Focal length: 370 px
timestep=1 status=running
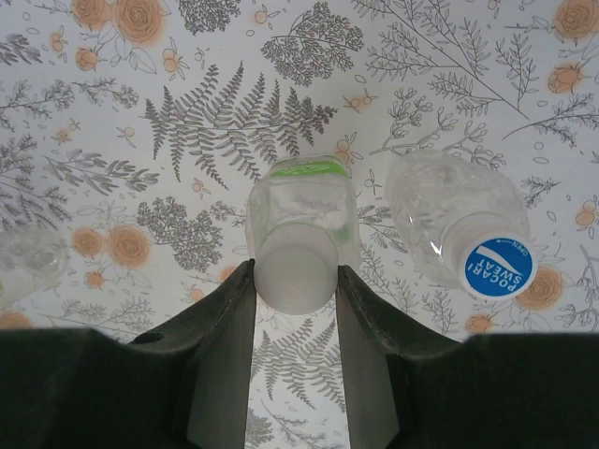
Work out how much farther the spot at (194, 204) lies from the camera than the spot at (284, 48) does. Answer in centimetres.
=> Roughly 4.2 cm
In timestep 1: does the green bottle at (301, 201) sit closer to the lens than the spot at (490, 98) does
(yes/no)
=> Yes
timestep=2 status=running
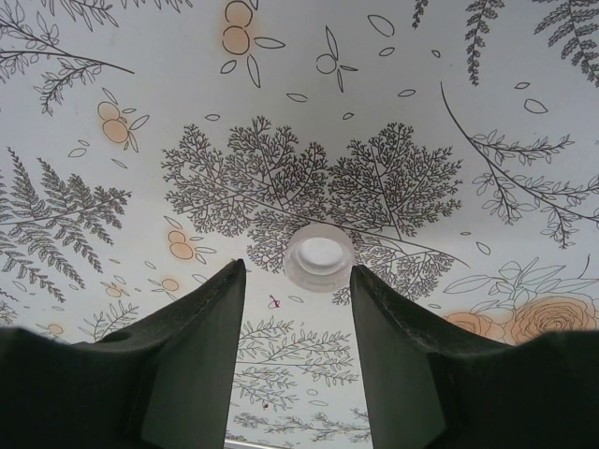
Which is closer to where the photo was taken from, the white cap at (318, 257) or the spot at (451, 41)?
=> The spot at (451, 41)
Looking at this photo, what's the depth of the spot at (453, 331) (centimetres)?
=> Roughly 8.0 cm
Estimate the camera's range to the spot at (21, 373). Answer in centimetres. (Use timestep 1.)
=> Roughly 3.2 cm
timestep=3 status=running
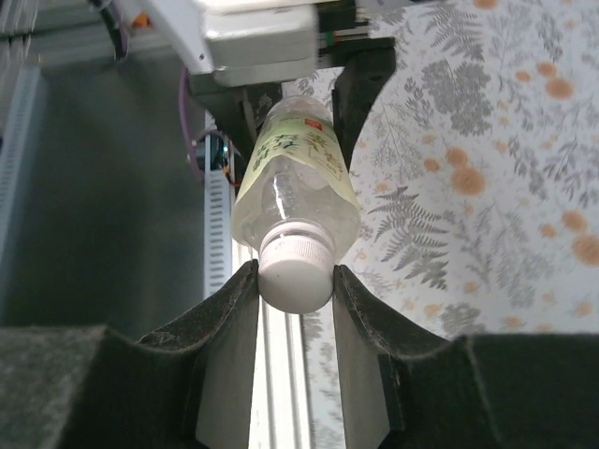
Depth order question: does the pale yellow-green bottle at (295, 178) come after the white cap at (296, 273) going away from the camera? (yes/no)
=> Yes
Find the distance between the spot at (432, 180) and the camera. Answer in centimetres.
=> Roughly 53.3 cm
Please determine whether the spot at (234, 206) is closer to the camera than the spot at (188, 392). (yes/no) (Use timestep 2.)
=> No
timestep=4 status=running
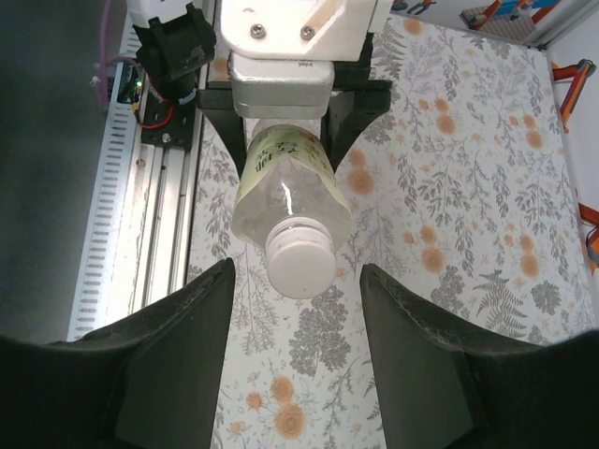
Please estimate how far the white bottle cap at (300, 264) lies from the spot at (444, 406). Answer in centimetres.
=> Roughly 9.2 cm
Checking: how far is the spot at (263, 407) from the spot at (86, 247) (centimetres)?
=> Roughly 31.1 cm
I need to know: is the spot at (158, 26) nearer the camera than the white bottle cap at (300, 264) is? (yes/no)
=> No
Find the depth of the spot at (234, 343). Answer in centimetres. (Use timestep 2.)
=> Roughly 12.6 cm
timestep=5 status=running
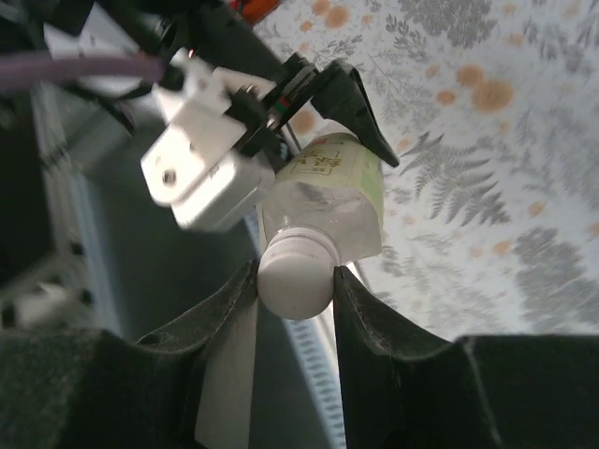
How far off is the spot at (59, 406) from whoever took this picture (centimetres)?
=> Roughly 3.2 cm
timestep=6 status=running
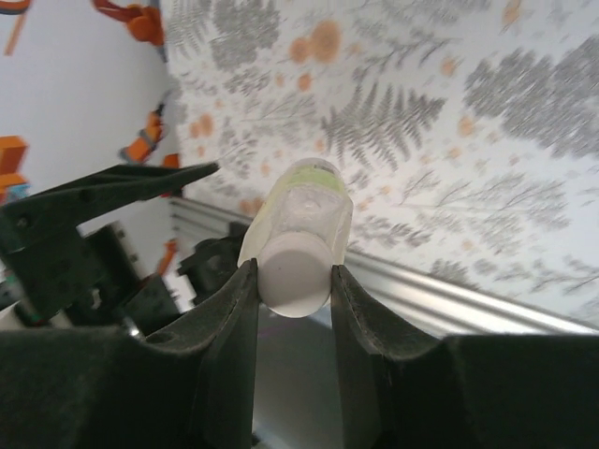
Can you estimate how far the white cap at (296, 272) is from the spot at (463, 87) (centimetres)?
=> Roughly 29.3 cm
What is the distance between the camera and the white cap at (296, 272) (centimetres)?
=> Roughly 14.1 cm
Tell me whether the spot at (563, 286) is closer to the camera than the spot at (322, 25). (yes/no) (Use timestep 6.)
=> Yes
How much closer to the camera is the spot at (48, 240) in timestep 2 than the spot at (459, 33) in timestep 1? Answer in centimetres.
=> 8.2 cm
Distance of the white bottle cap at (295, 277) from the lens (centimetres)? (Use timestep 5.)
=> Roughly 13.2 cm
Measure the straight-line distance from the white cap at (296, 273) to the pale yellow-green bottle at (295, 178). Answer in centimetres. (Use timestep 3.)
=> Roughly 4.7 cm
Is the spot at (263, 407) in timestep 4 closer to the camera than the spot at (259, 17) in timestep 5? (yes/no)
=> Yes
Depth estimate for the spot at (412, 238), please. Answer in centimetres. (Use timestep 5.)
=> Roughly 47.8 cm
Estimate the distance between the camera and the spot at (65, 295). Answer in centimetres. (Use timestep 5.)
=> Roughly 75.6 cm
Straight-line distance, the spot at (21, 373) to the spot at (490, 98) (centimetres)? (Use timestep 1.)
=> Roughly 30.8 cm
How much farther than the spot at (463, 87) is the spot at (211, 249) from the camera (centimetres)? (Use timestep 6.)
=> Roughly 14.5 cm
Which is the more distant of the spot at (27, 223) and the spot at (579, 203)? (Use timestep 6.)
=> The spot at (579, 203)
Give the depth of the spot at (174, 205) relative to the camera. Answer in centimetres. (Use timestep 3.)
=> Roughly 57.0 cm
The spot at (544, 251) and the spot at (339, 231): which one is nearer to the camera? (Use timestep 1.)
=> The spot at (339, 231)
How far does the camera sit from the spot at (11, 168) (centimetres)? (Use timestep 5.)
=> Roughly 97.0 cm
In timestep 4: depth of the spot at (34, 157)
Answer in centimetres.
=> Roughly 48.7 cm
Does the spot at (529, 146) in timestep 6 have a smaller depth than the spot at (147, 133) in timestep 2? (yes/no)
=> No
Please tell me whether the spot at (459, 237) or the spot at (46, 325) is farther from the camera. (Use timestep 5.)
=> The spot at (46, 325)
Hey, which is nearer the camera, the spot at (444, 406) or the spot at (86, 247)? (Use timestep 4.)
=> The spot at (444, 406)
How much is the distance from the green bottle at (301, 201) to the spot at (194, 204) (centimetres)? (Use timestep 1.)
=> Roughly 17.9 cm
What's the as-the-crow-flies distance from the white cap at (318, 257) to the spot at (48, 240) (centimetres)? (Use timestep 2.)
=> Roughly 13.3 cm
